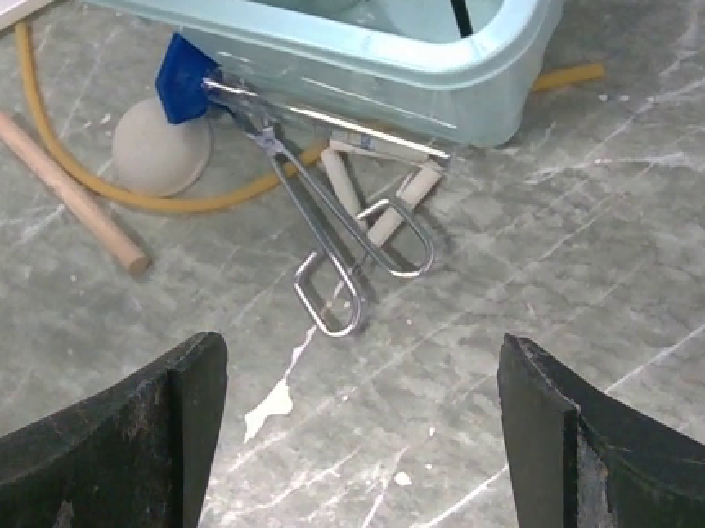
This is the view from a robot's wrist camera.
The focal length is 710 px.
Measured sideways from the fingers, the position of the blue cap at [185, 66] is 10.3 centimetres to the left.
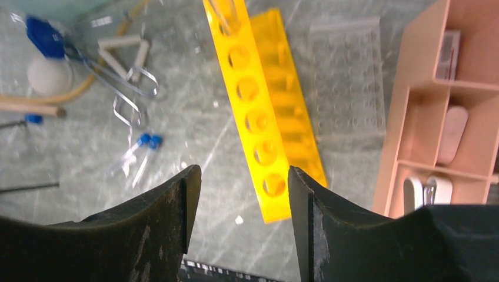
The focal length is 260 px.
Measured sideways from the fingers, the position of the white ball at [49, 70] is 28.9 centimetres to the left.
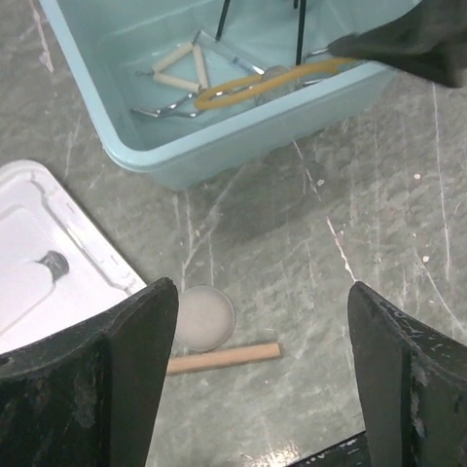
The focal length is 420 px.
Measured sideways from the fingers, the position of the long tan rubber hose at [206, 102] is 7.3 centimetres to the left.
